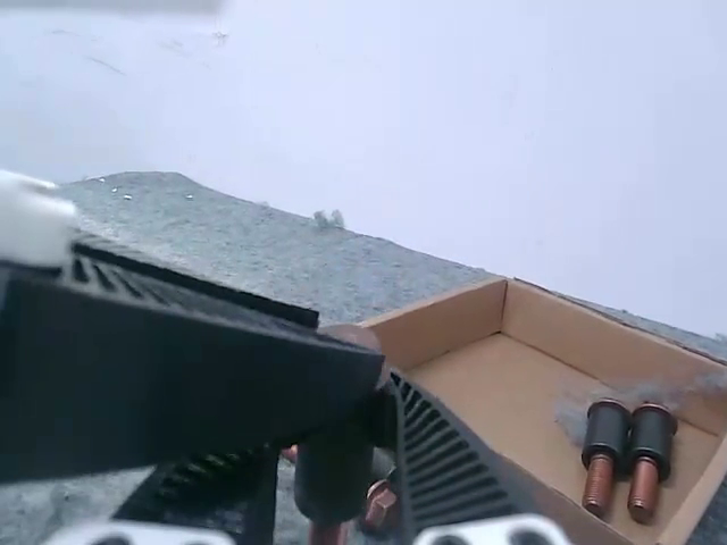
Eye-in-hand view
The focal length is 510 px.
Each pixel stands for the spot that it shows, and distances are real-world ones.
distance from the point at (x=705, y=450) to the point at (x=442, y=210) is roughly 28.4cm
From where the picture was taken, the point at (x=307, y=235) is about 51.8cm away.
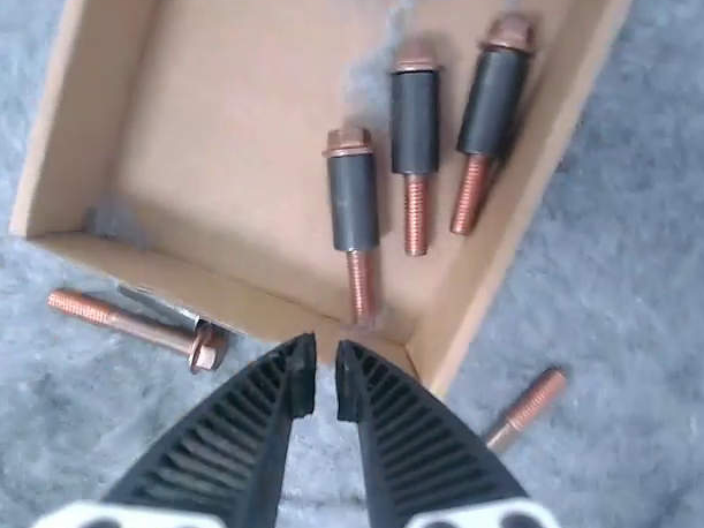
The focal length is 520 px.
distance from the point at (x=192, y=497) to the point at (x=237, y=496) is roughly 0.7cm
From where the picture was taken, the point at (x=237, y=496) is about 8.2cm away.
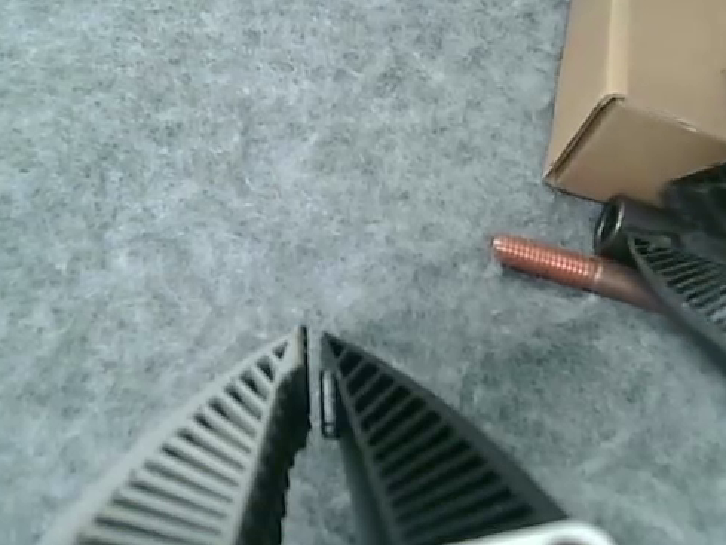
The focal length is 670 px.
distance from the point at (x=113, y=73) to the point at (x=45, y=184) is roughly 4.0cm
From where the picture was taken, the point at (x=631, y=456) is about 17.1cm away.
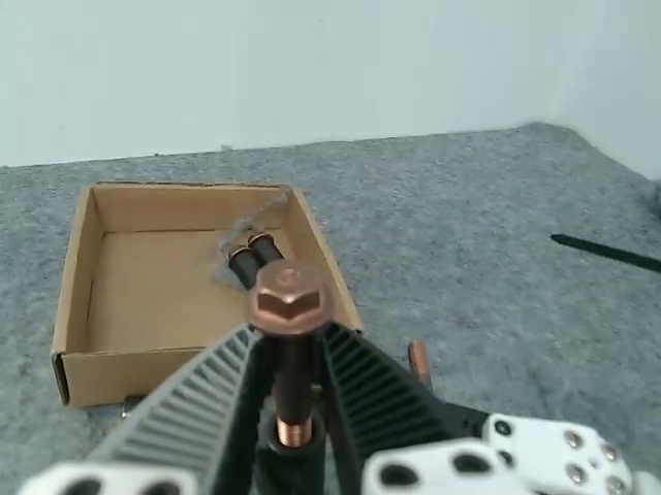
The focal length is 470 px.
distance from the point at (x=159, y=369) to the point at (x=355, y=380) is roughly 16.9cm
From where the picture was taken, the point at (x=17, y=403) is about 23.7cm away.
